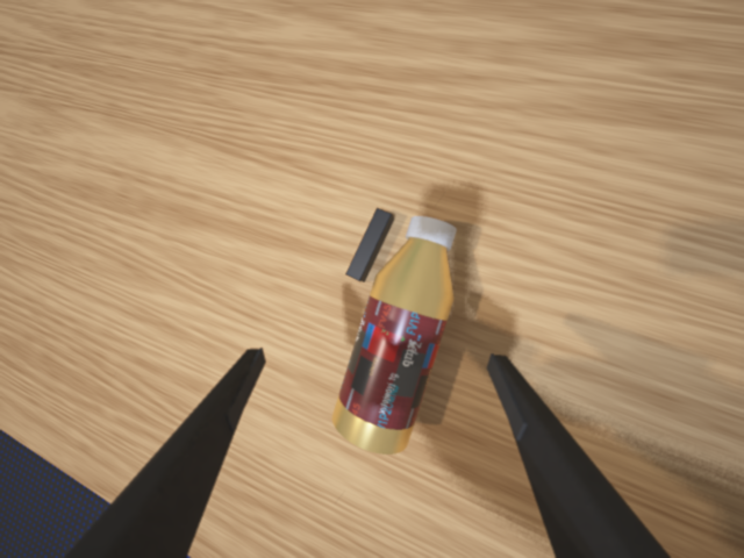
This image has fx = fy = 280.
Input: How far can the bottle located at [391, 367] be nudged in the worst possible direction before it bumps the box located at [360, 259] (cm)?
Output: 1.3 cm
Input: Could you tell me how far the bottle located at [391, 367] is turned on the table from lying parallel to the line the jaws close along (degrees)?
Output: 74°
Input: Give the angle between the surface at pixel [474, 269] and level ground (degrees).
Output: 0°
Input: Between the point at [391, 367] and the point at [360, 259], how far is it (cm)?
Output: 8.0 cm
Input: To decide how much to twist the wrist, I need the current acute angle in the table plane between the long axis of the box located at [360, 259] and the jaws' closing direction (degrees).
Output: 65°
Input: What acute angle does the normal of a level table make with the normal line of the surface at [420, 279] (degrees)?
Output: 27°
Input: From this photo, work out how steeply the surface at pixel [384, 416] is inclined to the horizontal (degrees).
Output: 17°
